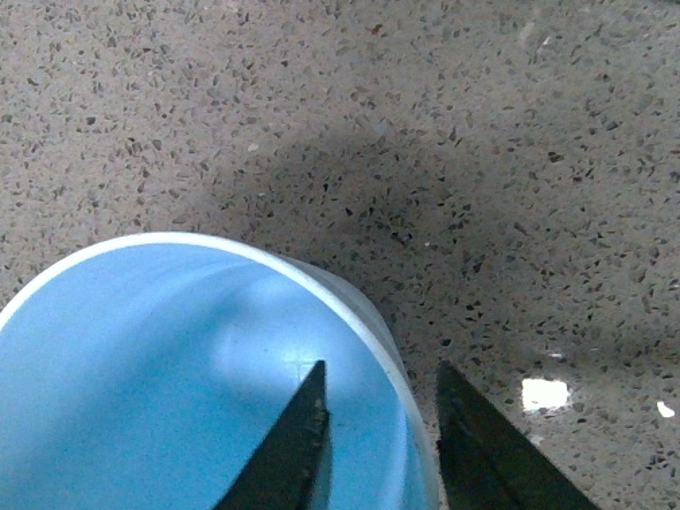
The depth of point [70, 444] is 10.2 cm.
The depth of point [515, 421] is 14.9 cm.
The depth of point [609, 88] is 14.3 cm.
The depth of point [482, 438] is 7.7 cm.
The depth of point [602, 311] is 14.4 cm.
